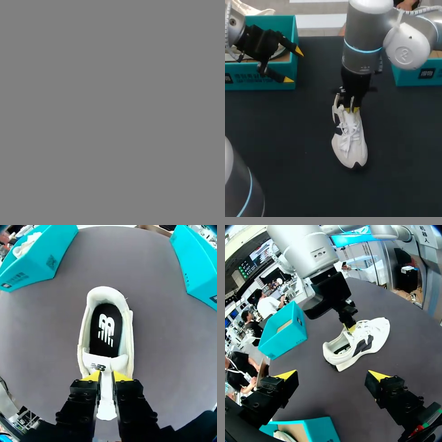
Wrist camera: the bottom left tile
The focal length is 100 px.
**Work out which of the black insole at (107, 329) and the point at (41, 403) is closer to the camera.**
the black insole at (107, 329)

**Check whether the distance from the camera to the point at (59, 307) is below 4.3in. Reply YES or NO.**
NO

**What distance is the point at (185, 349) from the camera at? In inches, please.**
7.8in

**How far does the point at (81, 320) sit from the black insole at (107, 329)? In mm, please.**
81mm

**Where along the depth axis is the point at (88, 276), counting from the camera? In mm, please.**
218mm

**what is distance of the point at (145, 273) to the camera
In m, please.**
0.206m

